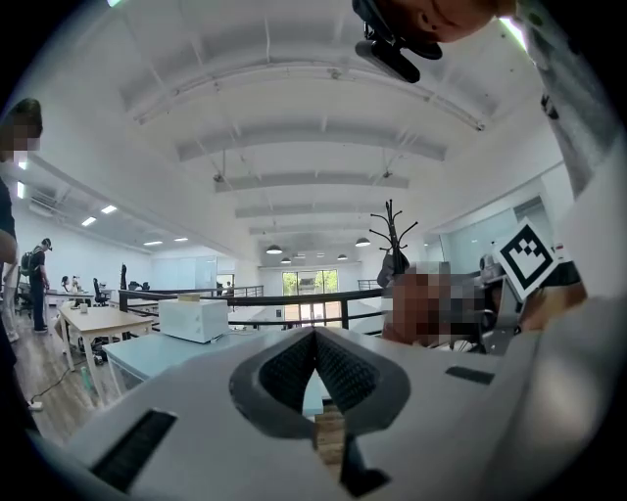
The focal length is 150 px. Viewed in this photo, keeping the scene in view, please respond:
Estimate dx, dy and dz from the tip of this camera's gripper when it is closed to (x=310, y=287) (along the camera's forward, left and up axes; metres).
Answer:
(6.394, 0.124, -1.461)

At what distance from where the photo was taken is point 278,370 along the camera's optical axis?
0.221 feet

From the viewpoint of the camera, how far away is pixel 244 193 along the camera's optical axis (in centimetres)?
393.8

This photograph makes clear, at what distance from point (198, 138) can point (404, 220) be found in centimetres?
621.0

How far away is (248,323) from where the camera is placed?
120.6cm

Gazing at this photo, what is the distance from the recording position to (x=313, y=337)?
97mm

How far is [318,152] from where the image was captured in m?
2.828

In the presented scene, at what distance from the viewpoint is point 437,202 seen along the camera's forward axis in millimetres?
3856

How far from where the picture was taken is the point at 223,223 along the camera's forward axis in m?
4.218

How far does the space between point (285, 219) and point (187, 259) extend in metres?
4.429

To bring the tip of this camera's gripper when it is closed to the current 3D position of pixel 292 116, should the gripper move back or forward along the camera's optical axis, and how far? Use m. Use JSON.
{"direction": "forward", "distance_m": 1.830}

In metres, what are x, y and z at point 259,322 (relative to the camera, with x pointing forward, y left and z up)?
(1.216, 0.479, -0.621)

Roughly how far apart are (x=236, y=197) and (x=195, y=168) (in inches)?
61.64

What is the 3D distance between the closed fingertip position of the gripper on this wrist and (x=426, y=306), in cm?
13.4

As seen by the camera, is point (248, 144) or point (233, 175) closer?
point (248, 144)

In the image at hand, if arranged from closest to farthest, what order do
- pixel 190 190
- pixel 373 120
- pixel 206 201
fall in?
pixel 373 120 < pixel 190 190 < pixel 206 201

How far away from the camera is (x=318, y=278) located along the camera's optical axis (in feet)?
21.473

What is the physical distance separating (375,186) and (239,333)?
435.7 centimetres

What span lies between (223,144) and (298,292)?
5.829 meters

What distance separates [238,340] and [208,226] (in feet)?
12.151

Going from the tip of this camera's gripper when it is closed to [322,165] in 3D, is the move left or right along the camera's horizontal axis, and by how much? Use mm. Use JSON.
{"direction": "right", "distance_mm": 238}

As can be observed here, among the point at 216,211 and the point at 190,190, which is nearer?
the point at 190,190

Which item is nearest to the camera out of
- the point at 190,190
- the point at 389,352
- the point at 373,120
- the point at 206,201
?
the point at 389,352

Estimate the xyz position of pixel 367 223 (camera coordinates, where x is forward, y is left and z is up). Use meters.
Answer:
(5.880, -2.292, 1.241)

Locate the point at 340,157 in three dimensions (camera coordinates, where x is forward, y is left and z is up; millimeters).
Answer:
(2968, -626, 2179)

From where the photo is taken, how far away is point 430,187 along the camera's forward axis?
362.3cm

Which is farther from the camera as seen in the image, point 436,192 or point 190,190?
point 436,192
